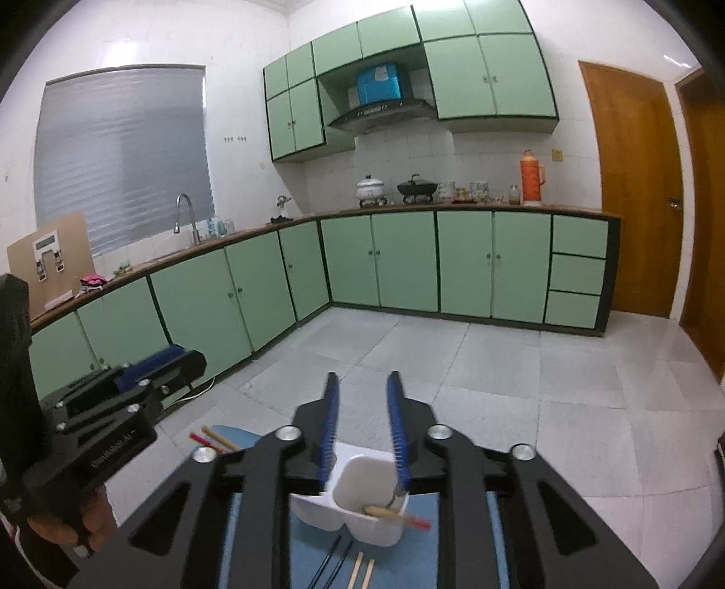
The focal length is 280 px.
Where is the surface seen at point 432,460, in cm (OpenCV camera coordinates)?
(2.0, 4.3, 7.0)

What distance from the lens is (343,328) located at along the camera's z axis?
201.4 centimetres

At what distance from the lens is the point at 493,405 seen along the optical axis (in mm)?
1088

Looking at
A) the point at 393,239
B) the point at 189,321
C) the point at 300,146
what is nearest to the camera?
the point at 189,321

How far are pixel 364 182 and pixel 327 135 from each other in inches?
20.55

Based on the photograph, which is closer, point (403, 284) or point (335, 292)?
point (403, 284)

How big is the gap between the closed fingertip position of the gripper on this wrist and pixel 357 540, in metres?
0.294

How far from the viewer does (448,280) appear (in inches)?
70.86

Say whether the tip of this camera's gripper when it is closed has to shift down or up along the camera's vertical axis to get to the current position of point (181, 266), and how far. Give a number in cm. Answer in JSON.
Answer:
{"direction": "up", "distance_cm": 25.7}

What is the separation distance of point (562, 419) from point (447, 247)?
4.033 ft

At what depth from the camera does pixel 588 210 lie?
116.0 cm

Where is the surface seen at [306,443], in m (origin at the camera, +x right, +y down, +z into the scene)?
(-0.016, 0.040, 0.074)

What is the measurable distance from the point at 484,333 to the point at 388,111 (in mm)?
1654

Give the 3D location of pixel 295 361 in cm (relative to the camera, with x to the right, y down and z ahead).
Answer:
(-41.0, 32.4, 165.3)

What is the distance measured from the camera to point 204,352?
4.575 ft

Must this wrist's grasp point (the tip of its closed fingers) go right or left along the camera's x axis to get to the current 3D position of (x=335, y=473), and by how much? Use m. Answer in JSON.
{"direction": "left", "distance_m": 0.029}

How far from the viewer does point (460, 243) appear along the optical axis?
164.8 centimetres

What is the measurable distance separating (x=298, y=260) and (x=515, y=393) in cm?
167.3

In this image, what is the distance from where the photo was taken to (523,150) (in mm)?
1597

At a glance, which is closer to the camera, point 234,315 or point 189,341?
point 189,341

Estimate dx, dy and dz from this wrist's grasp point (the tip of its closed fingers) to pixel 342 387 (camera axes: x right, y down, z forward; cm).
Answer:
(-10.4, 36.6, 124.9)

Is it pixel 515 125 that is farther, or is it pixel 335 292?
pixel 335 292

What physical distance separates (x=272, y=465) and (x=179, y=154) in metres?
2.278

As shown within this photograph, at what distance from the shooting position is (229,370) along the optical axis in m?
1.614

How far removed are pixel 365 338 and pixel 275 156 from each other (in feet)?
6.073

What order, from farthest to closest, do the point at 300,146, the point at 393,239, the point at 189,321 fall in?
1. the point at 300,146
2. the point at 393,239
3. the point at 189,321

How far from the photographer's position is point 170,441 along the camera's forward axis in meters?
1.022
